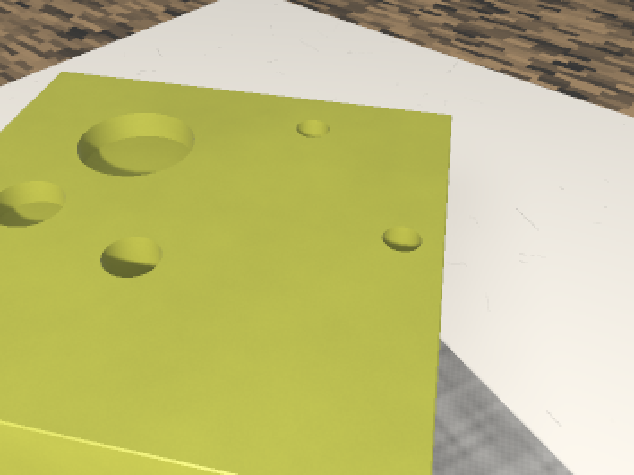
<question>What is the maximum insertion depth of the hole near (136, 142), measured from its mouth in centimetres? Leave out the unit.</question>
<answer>1</answer>
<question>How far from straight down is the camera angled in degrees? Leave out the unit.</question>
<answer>50</answer>
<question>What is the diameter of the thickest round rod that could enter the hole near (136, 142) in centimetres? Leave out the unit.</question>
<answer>5</answer>
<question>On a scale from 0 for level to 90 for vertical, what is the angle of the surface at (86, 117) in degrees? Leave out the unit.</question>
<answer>1</answer>
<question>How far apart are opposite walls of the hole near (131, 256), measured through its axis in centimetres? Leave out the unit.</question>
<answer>2</answer>
